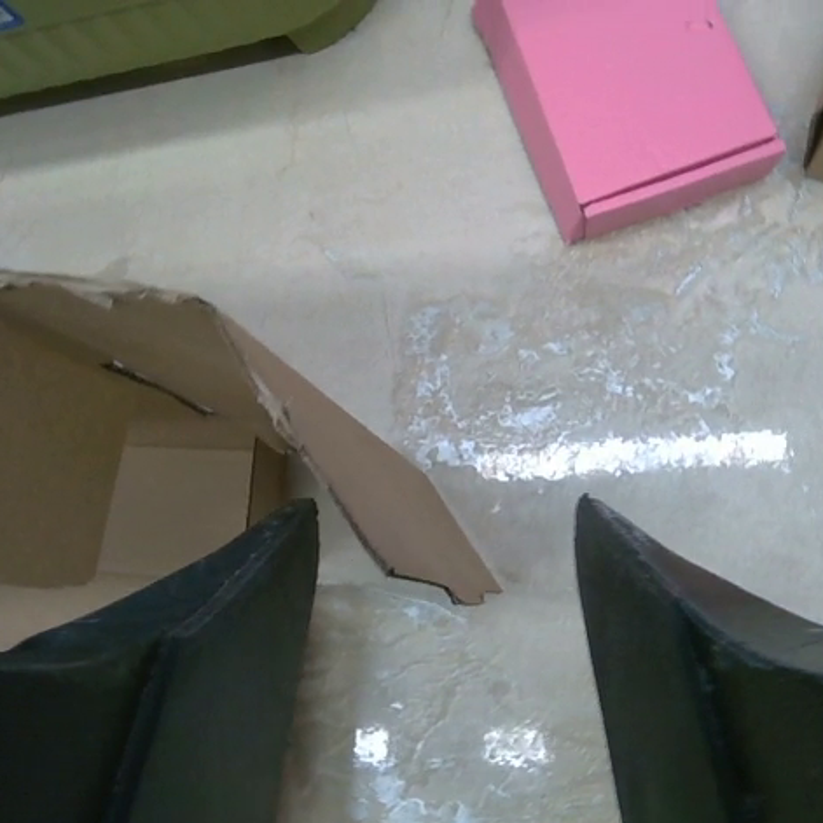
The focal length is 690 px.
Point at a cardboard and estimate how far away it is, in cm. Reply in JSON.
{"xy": [81, 437], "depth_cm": 18.1}
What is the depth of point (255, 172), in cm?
33.5
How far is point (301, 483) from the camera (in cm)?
30.1
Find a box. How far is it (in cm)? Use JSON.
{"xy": [633, 96], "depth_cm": 27.6}
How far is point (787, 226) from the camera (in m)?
0.282
